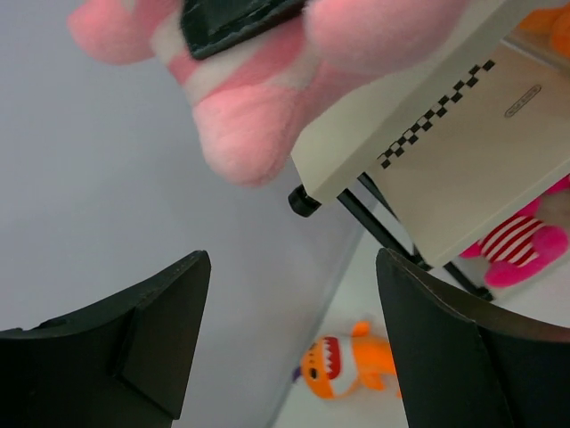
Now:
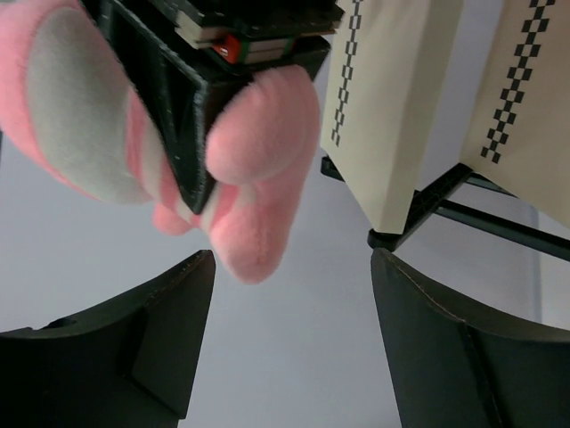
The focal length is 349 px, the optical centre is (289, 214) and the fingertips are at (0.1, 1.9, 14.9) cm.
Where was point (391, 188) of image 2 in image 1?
[348, 161]
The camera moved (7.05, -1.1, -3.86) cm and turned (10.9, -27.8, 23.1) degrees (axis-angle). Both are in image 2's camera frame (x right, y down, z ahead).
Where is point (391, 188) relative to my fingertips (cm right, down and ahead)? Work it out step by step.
Same point in image 1: (348, 161)
Lens distortion: small
Corrected for the turn = (348, 161) rotated by (-10.9, 27.8, -23.1) degrees = (528, 162)
Parallax in x = 528 − 391 = 137 px
Pixels from centre = 528 − 289 = 239 px
Depth = (focal length × move right − pixels from centre × move ahead) / parallax = (349 × 7.05 − 239 × (-3.86)) / 137 = (2460.45 − (-922.54)) / 137 = 3382.99 / 137 = 24.7 cm
Right of the camera = (x − centre x) × depth / focal length = (391 − 289) × 24.7 / 349 = 7.2 cm
Down from the camera = (y − centre y) × depth / focal length = (188 − 214) × 24.7 / 349 = -1.8 cm
From the fingertips = (right, down, depth) − fingertips = (7.2, -1.8, 24.7) − (0.1, 1.9, 14.9) = (7.1, -3.7, 9.8) cm
Between the fingers? no
